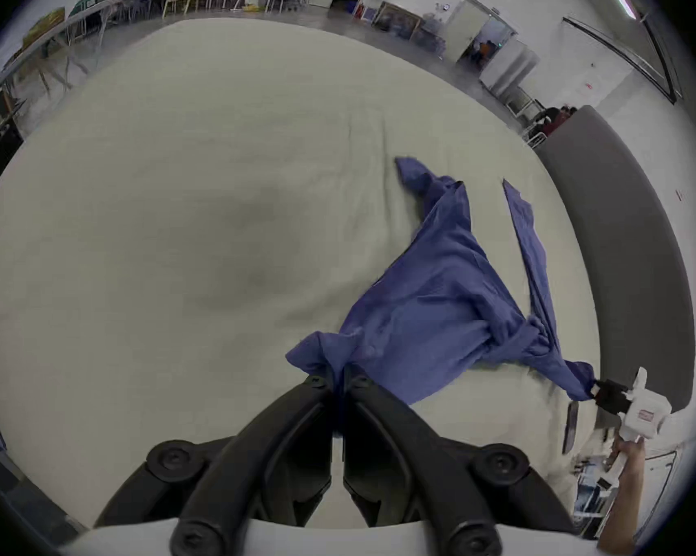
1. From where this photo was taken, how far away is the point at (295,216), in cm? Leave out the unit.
25.3
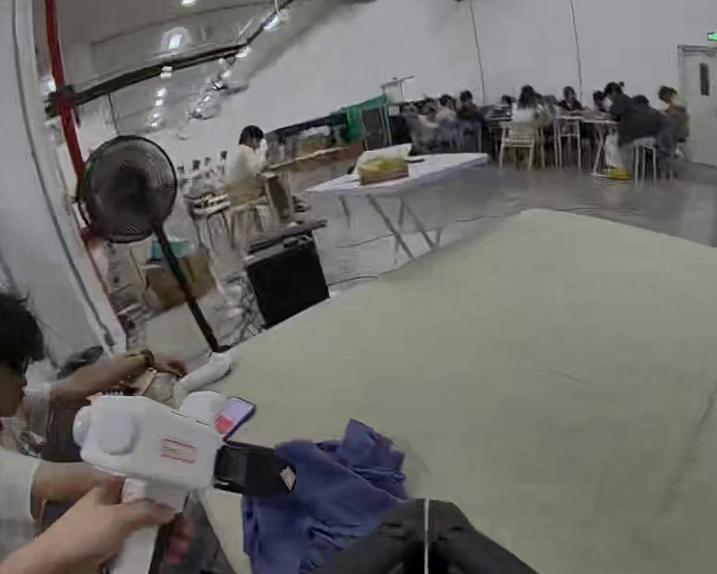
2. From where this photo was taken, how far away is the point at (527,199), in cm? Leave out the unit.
345.7
